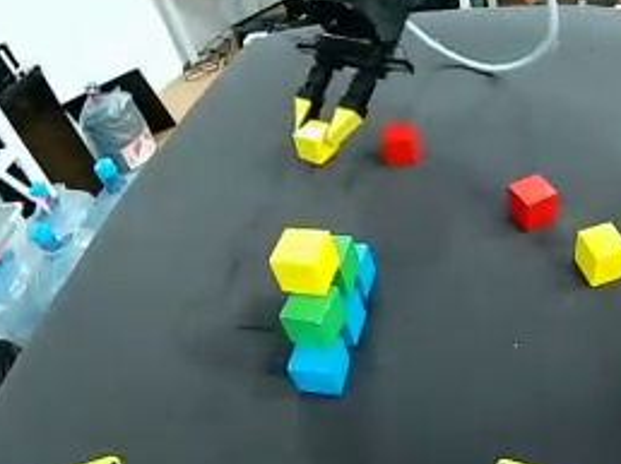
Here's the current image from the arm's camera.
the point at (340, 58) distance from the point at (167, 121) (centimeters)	203
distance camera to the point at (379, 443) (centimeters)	29
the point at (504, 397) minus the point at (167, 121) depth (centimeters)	-208
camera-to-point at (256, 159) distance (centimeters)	58
